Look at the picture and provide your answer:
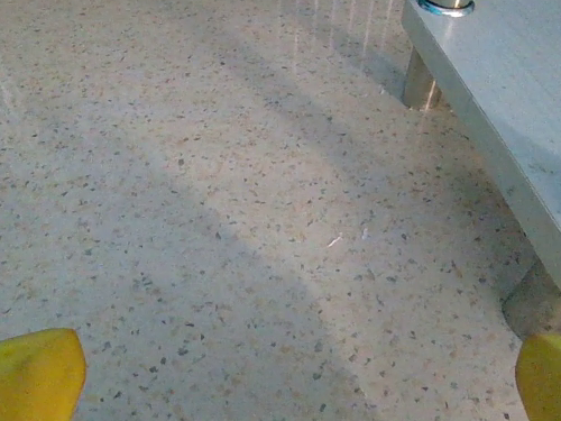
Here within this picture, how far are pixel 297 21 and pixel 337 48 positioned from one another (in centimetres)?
5.2

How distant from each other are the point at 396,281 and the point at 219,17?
0.274 m

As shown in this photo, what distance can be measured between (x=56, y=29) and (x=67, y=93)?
9.5 centimetres

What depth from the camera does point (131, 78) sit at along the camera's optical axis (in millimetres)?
300

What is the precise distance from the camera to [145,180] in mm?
236

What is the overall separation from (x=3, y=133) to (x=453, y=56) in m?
0.254

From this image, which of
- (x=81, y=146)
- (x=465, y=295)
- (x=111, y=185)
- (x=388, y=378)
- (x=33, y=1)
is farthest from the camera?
(x=33, y=1)

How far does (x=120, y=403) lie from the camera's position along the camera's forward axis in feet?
0.530

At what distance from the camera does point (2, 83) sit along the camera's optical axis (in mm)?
294

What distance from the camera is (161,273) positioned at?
19.8 centimetres

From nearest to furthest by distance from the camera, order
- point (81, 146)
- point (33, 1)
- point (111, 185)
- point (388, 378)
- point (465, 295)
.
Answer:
point (388, 378) < point (465, 295) < point (111, 185) < point (81, 146) < point (33, 1)

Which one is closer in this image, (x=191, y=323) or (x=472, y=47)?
(x=191, y=323)

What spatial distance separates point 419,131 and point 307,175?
0.080 metres

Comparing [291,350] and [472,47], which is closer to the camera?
[291,350]

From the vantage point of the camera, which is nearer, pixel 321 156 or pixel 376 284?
pixel 376 284

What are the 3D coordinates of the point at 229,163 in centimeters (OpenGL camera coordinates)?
(-2.8, 2.6, -24.5)

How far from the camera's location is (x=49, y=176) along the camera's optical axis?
9.31 inches

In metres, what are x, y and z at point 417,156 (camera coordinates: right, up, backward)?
(0.080, 0.031, -0.250)

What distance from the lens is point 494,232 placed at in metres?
0.214

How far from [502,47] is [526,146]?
0.075m

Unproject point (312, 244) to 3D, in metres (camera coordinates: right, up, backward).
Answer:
(0.015, -0.016, -0.209)

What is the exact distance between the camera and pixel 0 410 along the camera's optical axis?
72 mm

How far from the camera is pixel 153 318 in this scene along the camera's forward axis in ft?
0.603
